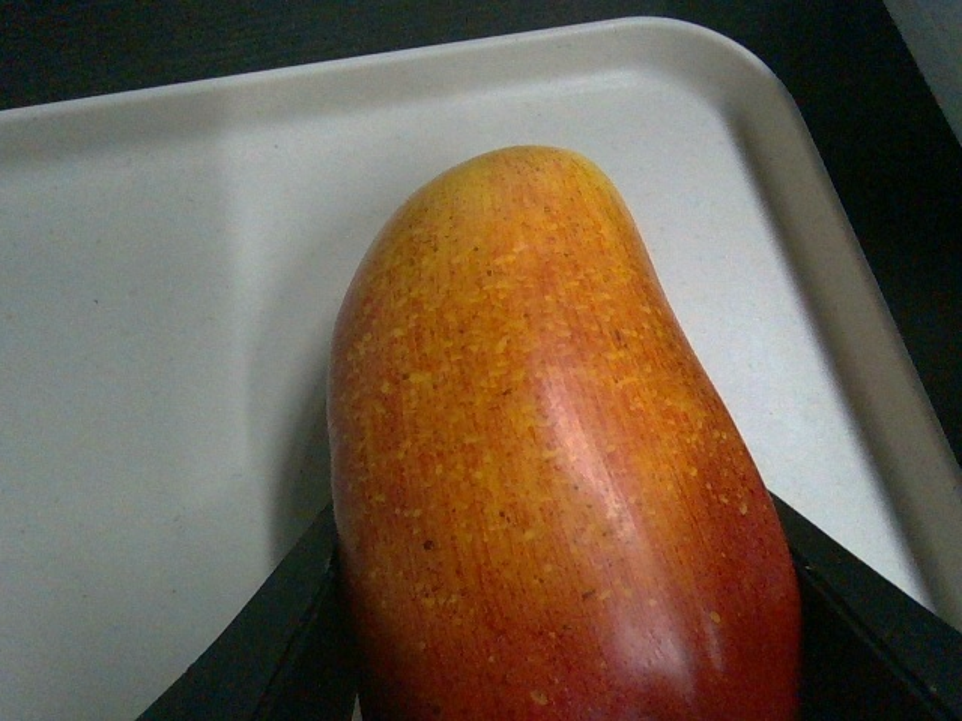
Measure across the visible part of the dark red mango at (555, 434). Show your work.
Physical span ≈ 5.1 cm
Edge pixels: (331, 434), (738, 434)
Span in the image = 738 - 331 = 407 px
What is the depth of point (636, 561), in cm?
6.1
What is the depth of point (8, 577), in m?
0.109
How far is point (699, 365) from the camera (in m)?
0.080
